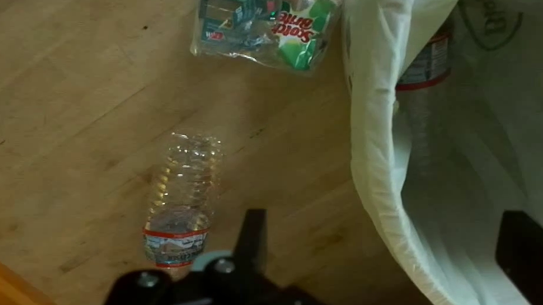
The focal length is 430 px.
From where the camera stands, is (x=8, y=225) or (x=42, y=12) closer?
(x=42, y=12)

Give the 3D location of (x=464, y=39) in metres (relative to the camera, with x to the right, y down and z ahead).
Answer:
(0.189, -0.111, 0.417)

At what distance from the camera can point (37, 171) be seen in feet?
1.527

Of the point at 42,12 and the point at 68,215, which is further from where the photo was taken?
the point at 68,215

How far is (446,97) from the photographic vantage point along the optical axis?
439 millimetres

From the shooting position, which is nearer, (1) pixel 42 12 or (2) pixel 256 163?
(1) pixel 42 12

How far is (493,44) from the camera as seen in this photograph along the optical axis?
0.409 m

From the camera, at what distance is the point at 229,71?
428mm

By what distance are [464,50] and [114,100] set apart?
34.8cm

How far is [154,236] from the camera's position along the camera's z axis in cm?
49.9

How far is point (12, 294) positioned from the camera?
5.656ft

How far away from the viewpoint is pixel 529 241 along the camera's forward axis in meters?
0.132

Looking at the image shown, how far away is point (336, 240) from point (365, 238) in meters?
0.037

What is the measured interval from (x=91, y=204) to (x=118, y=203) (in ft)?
0.095

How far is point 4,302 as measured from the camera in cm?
174.2

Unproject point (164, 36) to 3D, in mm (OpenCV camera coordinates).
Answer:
(-98, -106, 411)

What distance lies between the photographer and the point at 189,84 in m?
0.432

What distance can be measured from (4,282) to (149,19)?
66.82 inches

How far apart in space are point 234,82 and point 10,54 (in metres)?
0.202

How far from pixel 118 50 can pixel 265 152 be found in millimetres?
173

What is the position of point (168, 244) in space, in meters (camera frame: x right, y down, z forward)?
(-0.119, 0.106, 0.501)
